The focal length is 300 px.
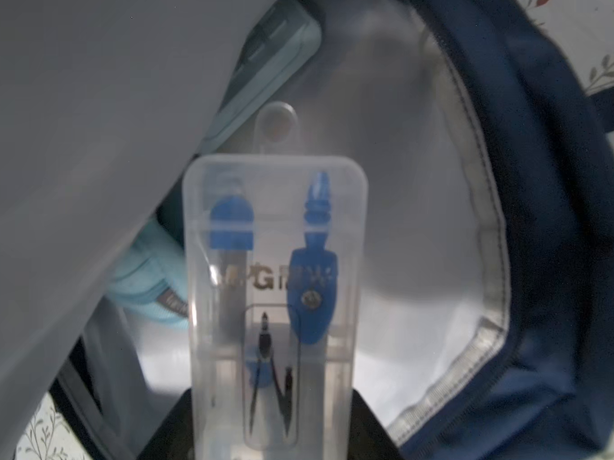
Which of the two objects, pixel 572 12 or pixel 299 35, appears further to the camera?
pixel 572 12

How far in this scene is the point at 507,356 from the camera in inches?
5.75

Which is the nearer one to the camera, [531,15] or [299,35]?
[299,35]

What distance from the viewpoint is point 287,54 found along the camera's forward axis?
137 millimetres

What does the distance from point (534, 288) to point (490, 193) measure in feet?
0.14

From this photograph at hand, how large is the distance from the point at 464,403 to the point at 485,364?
0.066 ft

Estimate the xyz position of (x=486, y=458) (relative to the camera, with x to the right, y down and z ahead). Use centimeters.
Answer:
(7.7, 9.4, 14.2)

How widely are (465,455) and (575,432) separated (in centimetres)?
4.2

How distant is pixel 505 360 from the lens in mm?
146

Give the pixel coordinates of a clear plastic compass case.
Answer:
[275,296]

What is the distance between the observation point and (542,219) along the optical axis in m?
0.13

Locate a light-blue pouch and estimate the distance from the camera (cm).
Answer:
(141,273), 12.0 cm

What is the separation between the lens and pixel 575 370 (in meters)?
0.13

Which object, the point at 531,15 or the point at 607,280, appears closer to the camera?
the point at 607,280

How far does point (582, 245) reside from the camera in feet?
0.41

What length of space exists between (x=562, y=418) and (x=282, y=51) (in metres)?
0.18

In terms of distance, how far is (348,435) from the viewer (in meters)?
0.08

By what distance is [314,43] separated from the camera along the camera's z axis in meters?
0.14

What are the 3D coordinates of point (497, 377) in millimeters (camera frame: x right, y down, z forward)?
(85, 63, 147)
